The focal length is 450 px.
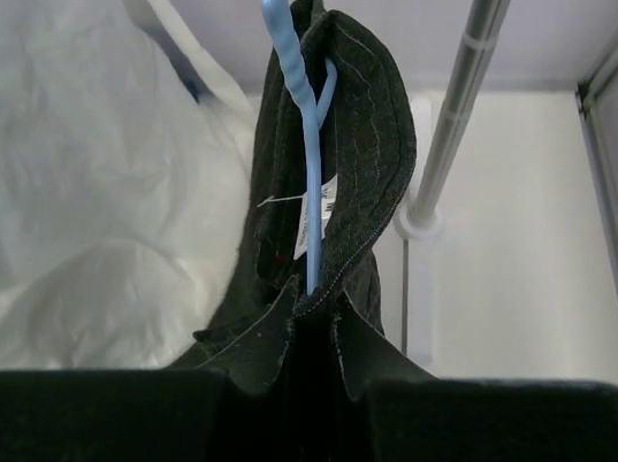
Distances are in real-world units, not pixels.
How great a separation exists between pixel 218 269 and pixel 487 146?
39.3 centimetres

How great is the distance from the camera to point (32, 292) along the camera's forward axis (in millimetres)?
329

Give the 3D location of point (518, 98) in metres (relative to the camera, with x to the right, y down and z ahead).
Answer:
(0.301, -0.191, 0.631)

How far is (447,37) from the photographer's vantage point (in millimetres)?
590

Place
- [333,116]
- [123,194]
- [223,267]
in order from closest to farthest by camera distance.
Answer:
[333,116] → [123,194] → [223,267]

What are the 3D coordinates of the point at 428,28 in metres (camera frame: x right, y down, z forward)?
(0.157, -0.267, 0.578)

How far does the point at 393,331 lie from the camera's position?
0.528 metres

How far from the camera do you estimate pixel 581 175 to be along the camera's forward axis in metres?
0.579

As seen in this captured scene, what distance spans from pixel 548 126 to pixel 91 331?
61.1 cm

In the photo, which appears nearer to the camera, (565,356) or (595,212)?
(565,356)

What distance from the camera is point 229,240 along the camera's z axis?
562 mm

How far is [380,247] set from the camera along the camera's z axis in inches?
22.34

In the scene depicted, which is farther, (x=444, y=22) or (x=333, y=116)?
(x=444, y=22)

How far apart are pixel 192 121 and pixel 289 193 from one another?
1.523ft

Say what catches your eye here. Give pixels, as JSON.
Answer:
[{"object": "stiff wire hanger", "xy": [291, 58]}]

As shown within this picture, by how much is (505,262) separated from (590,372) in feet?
0.497

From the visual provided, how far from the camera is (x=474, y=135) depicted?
24.17 inches

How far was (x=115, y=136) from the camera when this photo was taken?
442 millimetres
